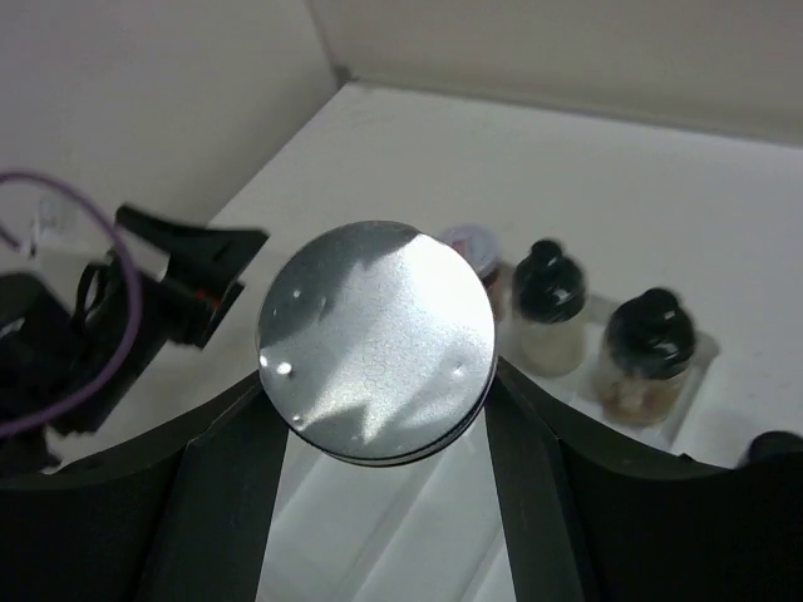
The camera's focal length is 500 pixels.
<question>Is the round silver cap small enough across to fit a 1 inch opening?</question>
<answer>nope</answer>
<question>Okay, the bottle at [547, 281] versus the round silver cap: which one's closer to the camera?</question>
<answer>the round silver cap</answer>
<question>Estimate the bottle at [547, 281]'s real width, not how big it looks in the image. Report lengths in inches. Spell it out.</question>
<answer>two inches</answer>
